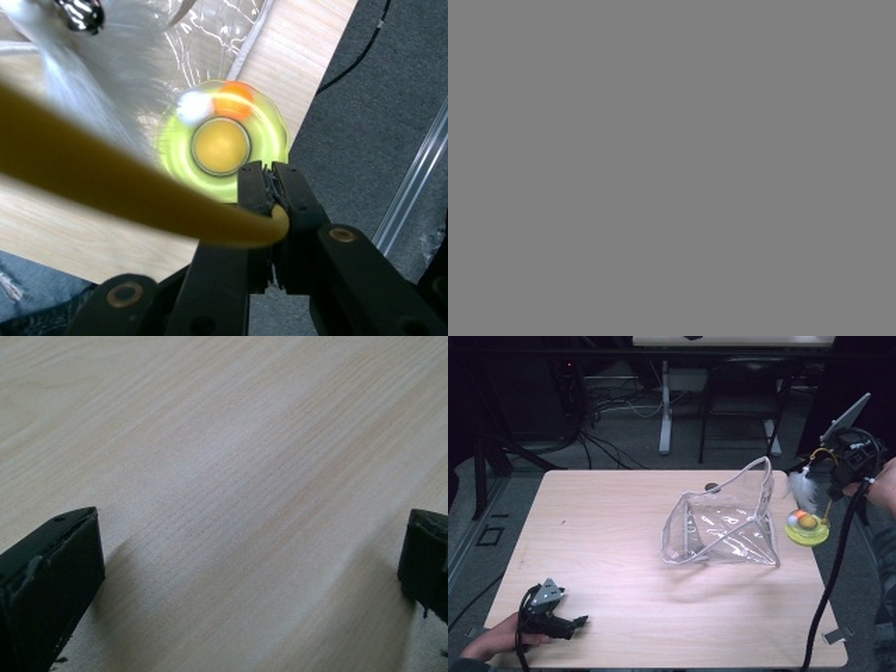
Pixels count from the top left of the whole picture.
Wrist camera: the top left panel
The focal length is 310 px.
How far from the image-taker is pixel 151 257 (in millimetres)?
397

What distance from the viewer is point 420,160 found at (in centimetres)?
107.6

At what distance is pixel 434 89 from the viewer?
104.2 centimetres

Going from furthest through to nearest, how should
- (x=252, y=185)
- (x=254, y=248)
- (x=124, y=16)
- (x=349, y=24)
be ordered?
(x=349, y=24), (x=124, y=16), (x=252, y=185), (x=254, y=248)

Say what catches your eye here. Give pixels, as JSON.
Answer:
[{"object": "yellow bendy wand", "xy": [84, 173]}]

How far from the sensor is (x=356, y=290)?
53 mm

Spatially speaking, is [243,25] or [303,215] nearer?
[303,215]

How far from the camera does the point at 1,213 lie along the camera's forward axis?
1.253 feet

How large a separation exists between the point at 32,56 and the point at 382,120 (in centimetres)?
105.0

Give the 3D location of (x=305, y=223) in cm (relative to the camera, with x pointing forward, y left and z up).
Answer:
(7.7, -2.1, -1.4)

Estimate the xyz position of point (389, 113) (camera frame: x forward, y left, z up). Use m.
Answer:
(1.049, -0.591, 0.192)

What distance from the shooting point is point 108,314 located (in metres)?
0.053

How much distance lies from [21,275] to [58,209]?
0.377 feet

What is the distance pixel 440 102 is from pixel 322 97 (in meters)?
0.439

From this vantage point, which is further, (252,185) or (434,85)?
(434,85)

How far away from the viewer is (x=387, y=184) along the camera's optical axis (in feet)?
3.559

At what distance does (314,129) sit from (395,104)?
1.009 ft

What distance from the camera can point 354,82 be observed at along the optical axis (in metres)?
1.029
